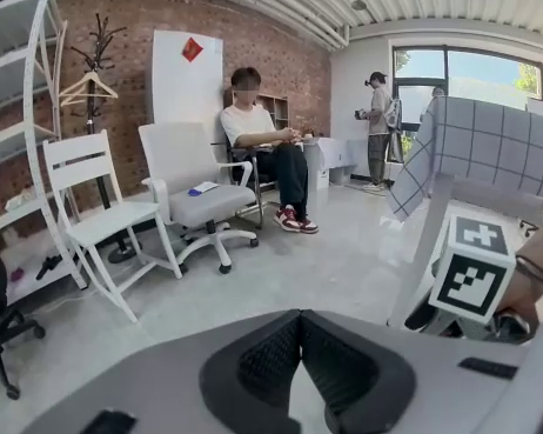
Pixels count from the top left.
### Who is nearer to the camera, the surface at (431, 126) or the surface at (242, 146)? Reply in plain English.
Looking at the surface at (431, 126) and the surface at (242, 146), the camera sits closer to the surface at (431, 126).

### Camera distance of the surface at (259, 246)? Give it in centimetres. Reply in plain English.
The estimated depth of the surface at (259, 246) from the camera is 121 cm.

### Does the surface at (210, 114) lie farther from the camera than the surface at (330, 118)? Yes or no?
No

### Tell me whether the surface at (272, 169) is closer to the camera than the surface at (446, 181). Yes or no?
No

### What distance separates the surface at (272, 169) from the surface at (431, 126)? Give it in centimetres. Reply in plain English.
The actual distance between the surface at (272, 169) and the surface at (431, 126) is close to 99 cm.

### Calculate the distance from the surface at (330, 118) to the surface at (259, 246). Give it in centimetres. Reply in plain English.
The estimated distance from the surface at (259, 246) to the surface at (330, 118) is 313 cm.

